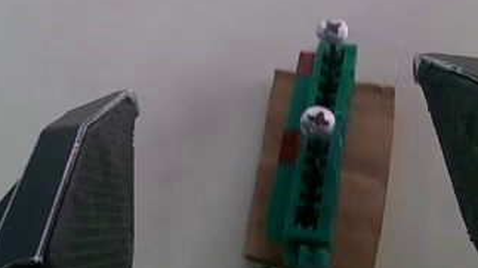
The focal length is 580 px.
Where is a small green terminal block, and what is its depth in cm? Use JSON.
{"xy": [304, 205], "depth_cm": 11.0}
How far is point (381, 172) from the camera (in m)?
0.12
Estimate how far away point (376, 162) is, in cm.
12.3
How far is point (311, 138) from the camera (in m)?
0.12
